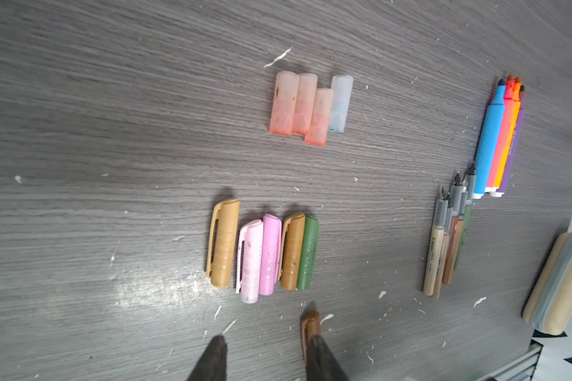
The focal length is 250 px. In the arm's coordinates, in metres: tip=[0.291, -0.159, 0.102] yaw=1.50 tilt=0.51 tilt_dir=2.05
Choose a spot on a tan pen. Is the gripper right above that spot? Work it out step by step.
Tan pen: pixel (219, 260)
Going straight down, the gripper lands at: (204, 260)
Error right in the image ≈ 0.009 m
Error up in the image ≈ 0.003 m
Image right, in the arm's axes = (cos(yaw), sin(yaw)) = (cos(1.50), sin(1.50)) = (0.071, 0.997)
Image up, in the arm's axes = (-sin(yaw), cos(yaw)) = (-0.997, 0.071)
Move = error right * image right + error up * image up = 0.009 * (0.071, 0.997) + 0.003 * (-0.997, 0.071) = (-0.002, 0.009) m
Target = tip + move = (0.291, -0.159) + (-0.002, 0.009) = (0.289, -0.150) m
Length of the move = sqrt((-0.002)^2 + 0.009^2) = 0.009 m
Lined up (within 0.02 m)? 0.009 < 0.02, so yes
